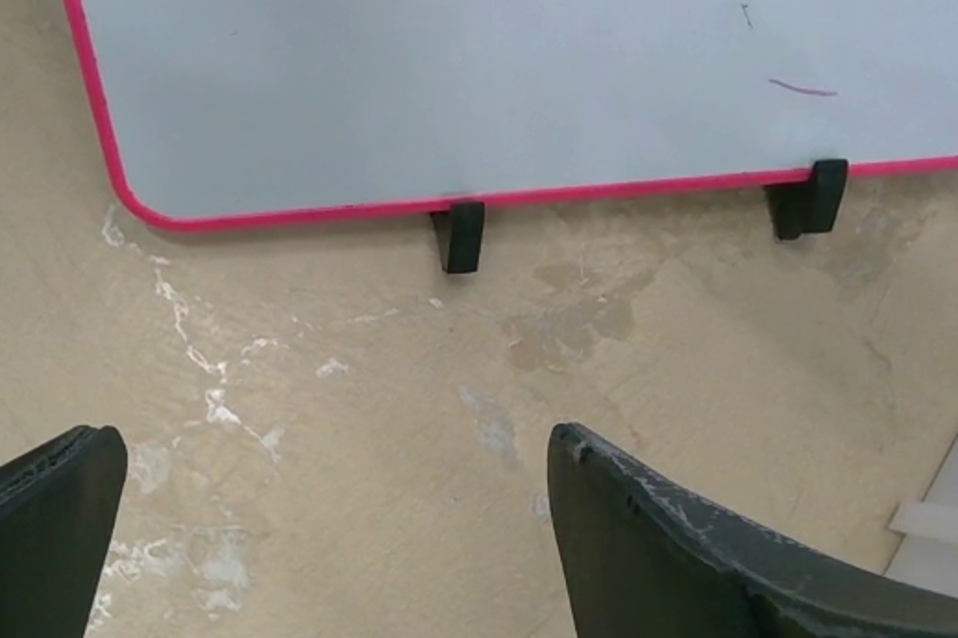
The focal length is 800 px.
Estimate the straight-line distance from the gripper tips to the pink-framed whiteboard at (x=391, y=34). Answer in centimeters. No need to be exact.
18
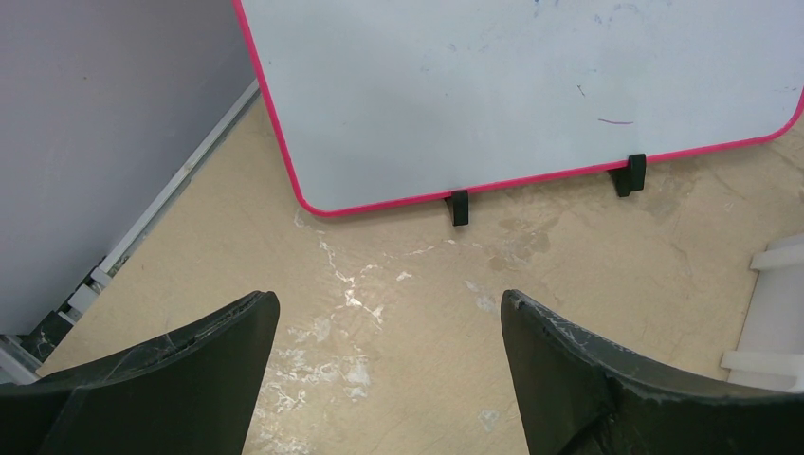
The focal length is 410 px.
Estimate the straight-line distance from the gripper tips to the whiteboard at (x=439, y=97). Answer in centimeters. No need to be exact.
20
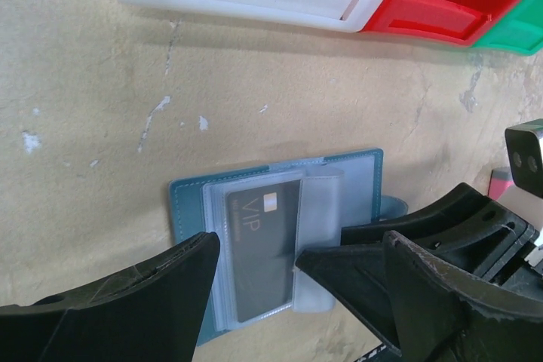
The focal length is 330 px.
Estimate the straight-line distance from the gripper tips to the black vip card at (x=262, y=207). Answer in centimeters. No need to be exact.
5
